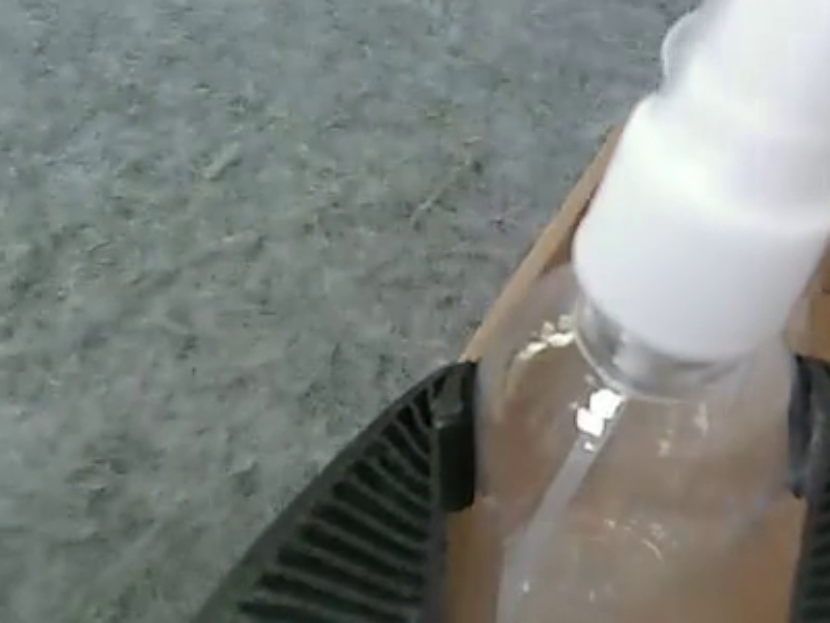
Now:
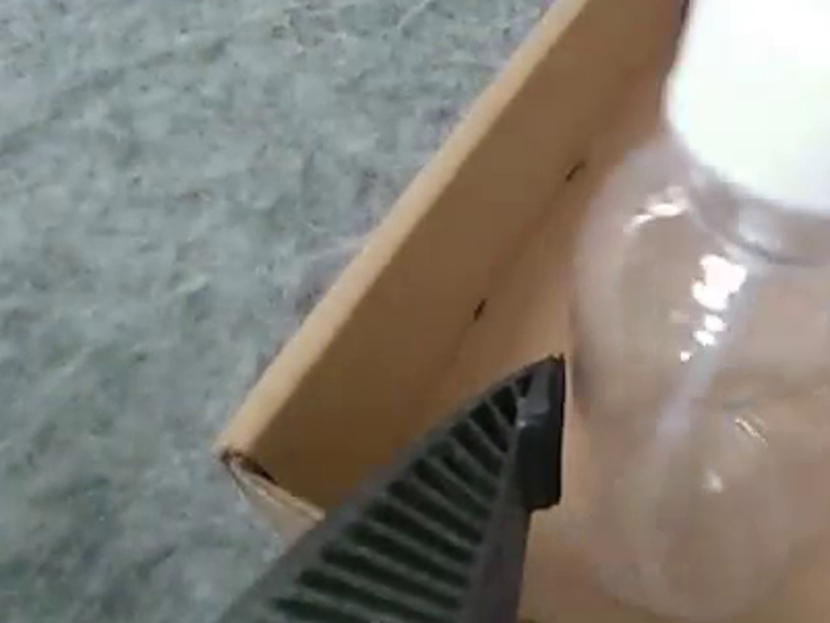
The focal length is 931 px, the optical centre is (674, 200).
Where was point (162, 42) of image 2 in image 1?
[211, 242]
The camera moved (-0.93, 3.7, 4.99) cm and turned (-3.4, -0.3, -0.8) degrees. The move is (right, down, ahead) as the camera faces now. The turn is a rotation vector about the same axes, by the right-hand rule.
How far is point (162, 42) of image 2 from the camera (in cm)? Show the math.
Same point in image 1: (211, 242)
Lens distortion: small
With the camera's turn undone = (211, 242) rotated by (3.4, 0.3, 0.8) degrees = (217, 180)
Shift in y = 180 - 42 = 138 px
Pixels from centre = 180 - 200 = -20 px
Depth = (focal length · move down - pixels from centre · move ahead) / shift = (931 · 3.7 - (-20) · 4.99) / 138 = (3444.7 - (-99.8)) / 138 = 3544.5 / 138 = 25.7 cm
